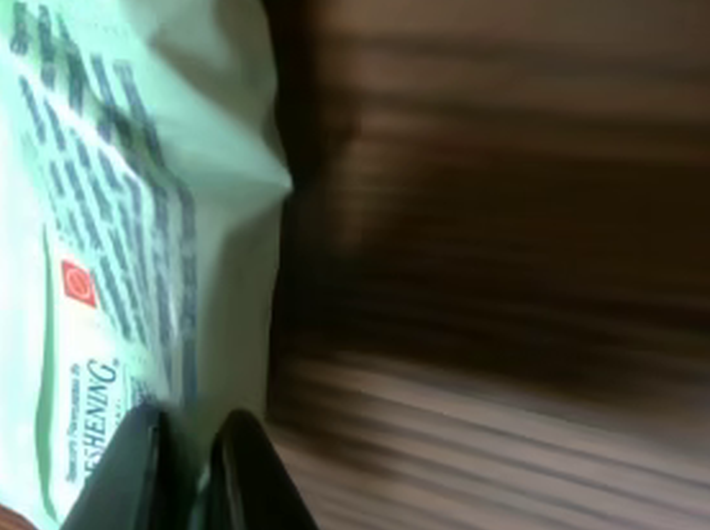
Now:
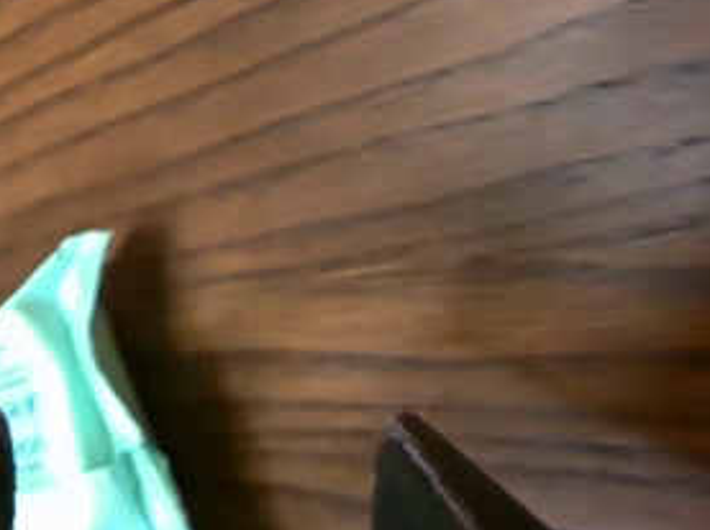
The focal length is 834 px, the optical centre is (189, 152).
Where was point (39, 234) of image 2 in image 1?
out of view
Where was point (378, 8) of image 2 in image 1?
out of view
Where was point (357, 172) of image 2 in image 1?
out of view
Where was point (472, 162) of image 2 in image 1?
out of view
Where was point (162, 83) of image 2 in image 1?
out of view
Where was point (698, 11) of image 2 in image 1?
out of view
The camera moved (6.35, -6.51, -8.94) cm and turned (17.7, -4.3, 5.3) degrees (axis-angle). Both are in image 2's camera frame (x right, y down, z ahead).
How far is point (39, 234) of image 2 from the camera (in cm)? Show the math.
Match in image 1: out of view, so can't triangulate
Depth ≈ 15.5 cm
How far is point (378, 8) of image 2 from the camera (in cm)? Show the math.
Match in image 1: out of view, so can't triangulate
Depth ≈ 11.2 cm
